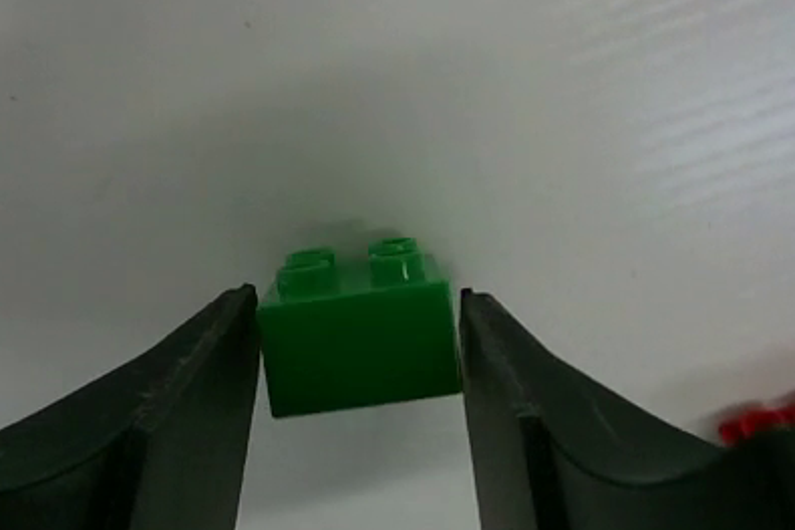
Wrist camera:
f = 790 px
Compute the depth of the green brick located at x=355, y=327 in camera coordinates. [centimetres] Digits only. 13.8
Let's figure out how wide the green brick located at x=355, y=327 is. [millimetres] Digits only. 33
